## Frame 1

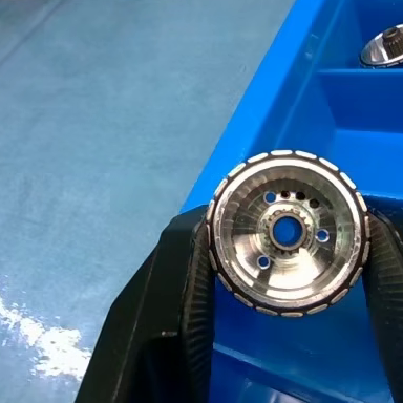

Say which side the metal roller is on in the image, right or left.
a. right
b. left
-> a
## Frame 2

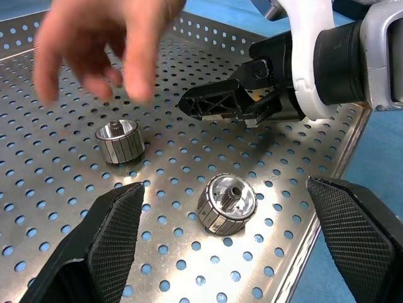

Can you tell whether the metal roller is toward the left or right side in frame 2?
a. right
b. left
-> b
